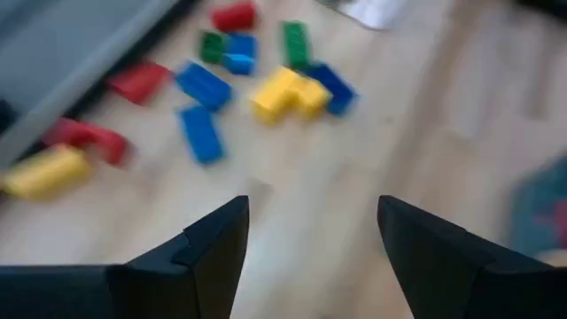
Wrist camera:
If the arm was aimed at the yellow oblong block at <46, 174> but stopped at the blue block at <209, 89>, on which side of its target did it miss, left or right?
right

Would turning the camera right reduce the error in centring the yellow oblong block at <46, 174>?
no

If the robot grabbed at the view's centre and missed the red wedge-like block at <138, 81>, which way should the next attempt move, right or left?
left

